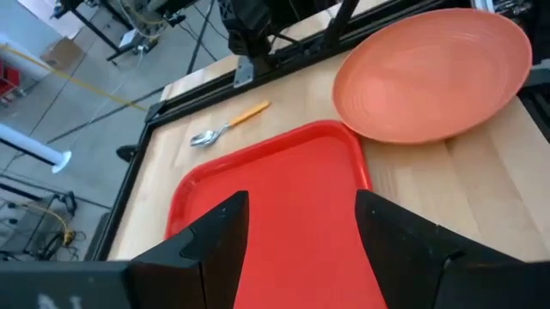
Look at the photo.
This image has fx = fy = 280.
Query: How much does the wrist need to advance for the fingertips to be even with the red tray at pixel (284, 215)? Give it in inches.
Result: ~10.3 inches
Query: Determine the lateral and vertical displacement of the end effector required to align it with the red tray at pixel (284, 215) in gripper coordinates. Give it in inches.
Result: left: 0.1 inches; down: 6.6 inches
